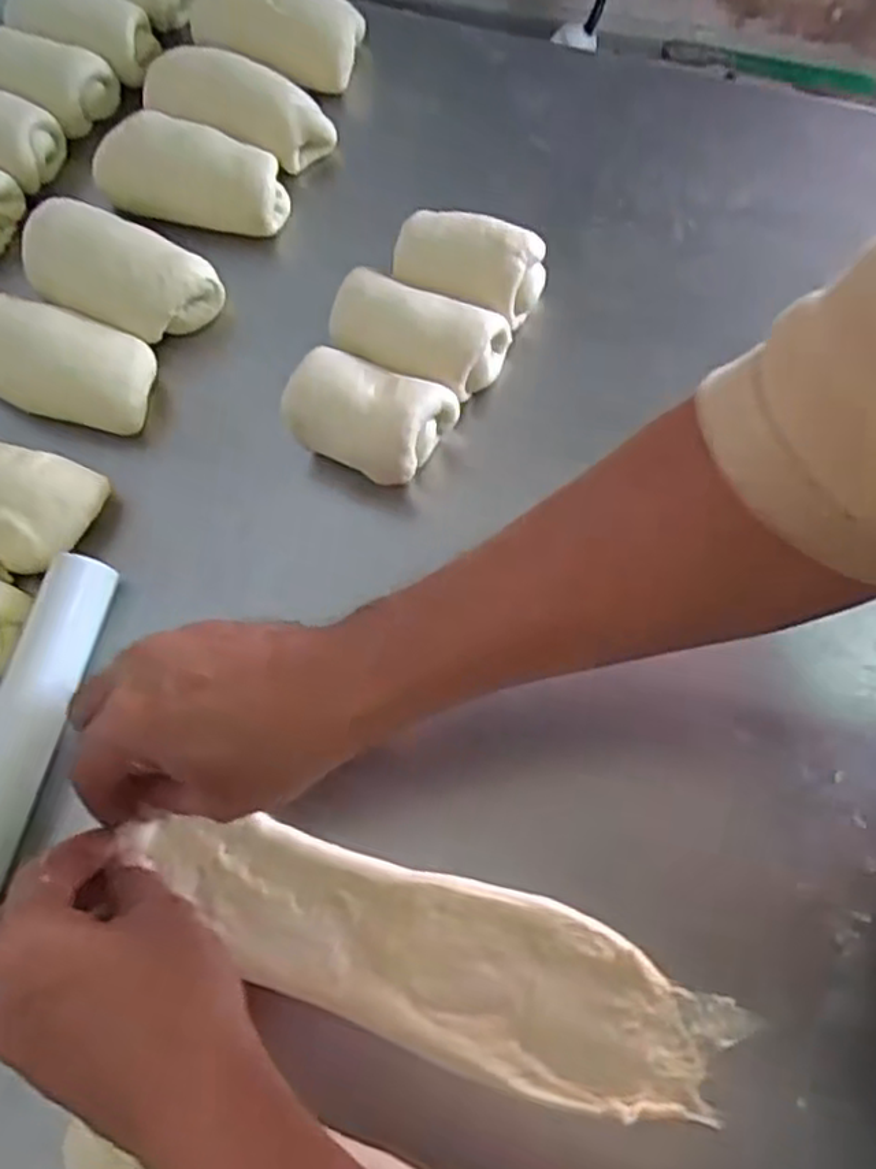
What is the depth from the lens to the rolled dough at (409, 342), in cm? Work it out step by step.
Opposite edges: (331, 306), (502, 366)
Real size across the line of sight ≈ 9.5 cm
Size in pixels = √((502 − 331)² + (366 − 306)²) = 181 px
Focal length ≈ 880 px
Distance from the camera = focal length × real size ÷ size in pixels = 880 × 9.5 ÷ 181 = 46.2 cm
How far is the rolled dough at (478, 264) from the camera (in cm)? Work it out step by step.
Opposite edges: (400, 229), (543, 290)
Real size across the line of sight ≈ 8.4 cm
Size in pixels = √((543 − 400)² + (290 − 229)²) = 155 px
Distance from the camera = focal length × real size ÷ size in pixels = 880 × 8.4 ÷ 155 = 47.7 cm
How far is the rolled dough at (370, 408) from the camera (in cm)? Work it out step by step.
Opposite edges: (290, 375), (436, 446)
Real size across the line of sight ≈ 8.2 cm
Size in pixels = √((436 − 290)² + (446 − 375)²) = 162 px
Distance from the camera = focal length × real size ÷ size in pixels = 880 × 8.2 ÷ 162 = 44.5 cm
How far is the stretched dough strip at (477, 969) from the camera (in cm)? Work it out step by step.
Opposite edges: (120, 841), (734, 1045)
Real size across the line of sight ≈ 26.9 cm
Size in pixels = √((734 − 120)² + (1045 − 841)²) = 647 px
Distance from the camera = focal length × real size ÷ size in pixels = 880 × 26.9 ÷ 647 = 36.6 cm
